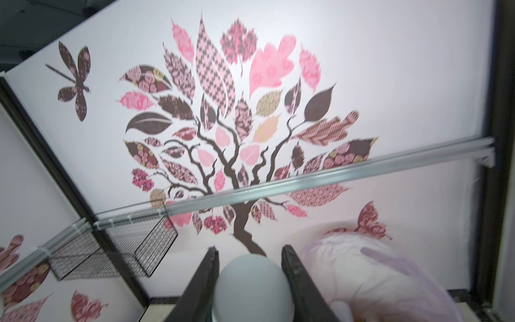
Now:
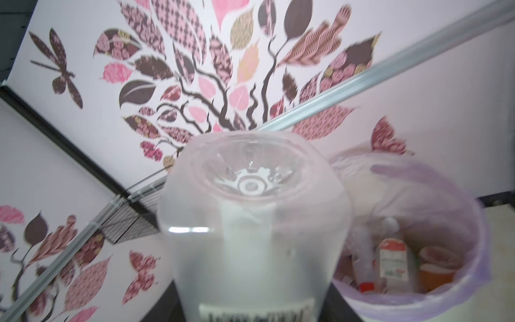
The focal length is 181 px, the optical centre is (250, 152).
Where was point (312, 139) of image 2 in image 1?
[308, 205]
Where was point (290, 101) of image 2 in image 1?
[296, 168]
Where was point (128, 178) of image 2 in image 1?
[103, 202]
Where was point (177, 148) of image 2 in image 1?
[171, 183]
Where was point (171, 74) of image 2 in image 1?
[192, 117]
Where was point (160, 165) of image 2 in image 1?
[146, 196]
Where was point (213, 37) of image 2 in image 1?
[242, 100]
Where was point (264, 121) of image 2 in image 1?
[267, 180]
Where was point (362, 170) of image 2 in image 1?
[353, 249]
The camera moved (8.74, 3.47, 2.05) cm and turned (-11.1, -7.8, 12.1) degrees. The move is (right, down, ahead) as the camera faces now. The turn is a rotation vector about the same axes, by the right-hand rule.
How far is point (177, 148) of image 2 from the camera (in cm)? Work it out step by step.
In image 1: (171, 183)
Lens distortion: small
Corrected for the turn = (171, 183) rotated by (11.1, 7.8, -12.1) degrees = (204, 160)
Parallax in x = 204 - 177 = 27 px
Pixels from centre = 204 - 250 = -46 px
Depth = (focal length * move right - pixels from centre * move ahead) / parallax = (181 * 8.74 - (-46) * 2.05) / 27 = (1581.94 - (-94.3)) / 27 = 1676.24 / 27 = 62.1 cm
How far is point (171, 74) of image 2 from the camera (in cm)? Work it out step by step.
In image 1: (192, 117)
Lens distortion: small
Corrected for the turn = (192, 117) rotated by (11.1, 7.8, -12.1) degrees = (206, 92)
Parallax in x = 206 - 171 = 35 px
Pixels from centre = 206 - 250 = -44 px
Depth = (focal length * move right - pixels from centre * move ahead) / parallax = (181 * 8.74 - (-44) * 2.05) / 35 = (1581.94 - (-90.2)) / 35 = 1672.14 / 35 = 47.8 cm
